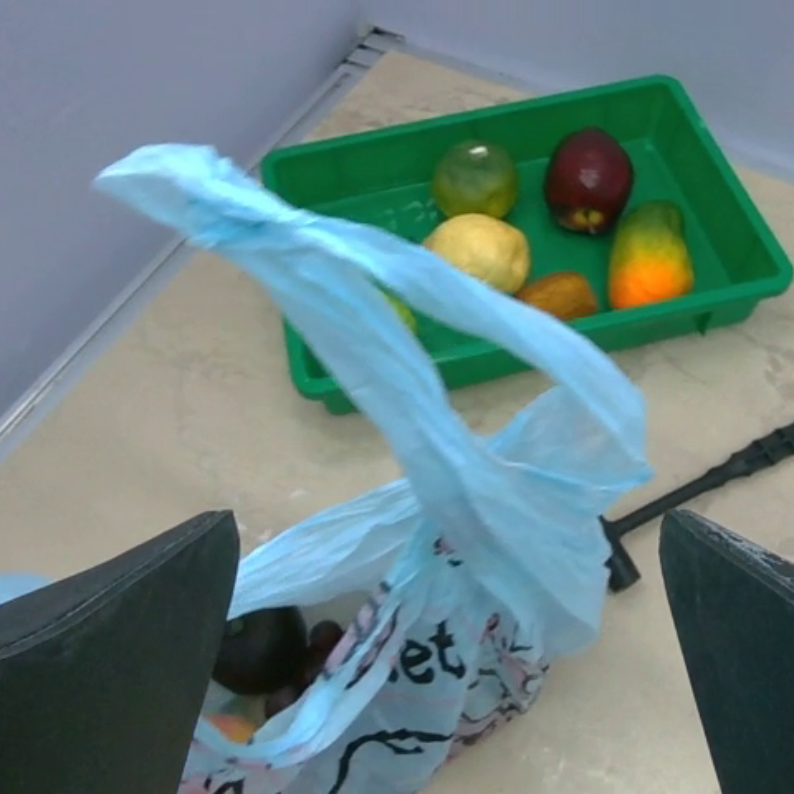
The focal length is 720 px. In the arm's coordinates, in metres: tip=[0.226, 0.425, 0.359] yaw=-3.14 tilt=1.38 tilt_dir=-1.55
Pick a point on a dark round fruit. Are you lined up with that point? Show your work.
Dark round fruit: at (260, 660)
Where the gripper would land if it went straight down: (487, 751)
Offset right in the picture ≈ -0.114 m
Offset up in the picture ≈ 0.030 m
Picture right, in the arm's axes = (cos(yaw), sin(yaw)) = (cos(-3.14), sin(-3.14)) = (-1.000, -0.002)
Picture up, in the arm's axes = (-sin(yaw), cos(yaw)) = (0.002, -1.000)
Move = offset right × picture right + offset up × picture up = -0.114 × (-1.000, -0.002) + 0.030 × (0.002, -1.000) = (0.114, -0.030) m
Goal = tip + move = (0.226, 0.425) + (0.114, -0.030) = (0.340, 0.395) m
Distance to move = √(0.114² + (-0.030)²) = 0.118 m
Lined up (within 0.02 m)? 0.118 ≥ 0.02, so no
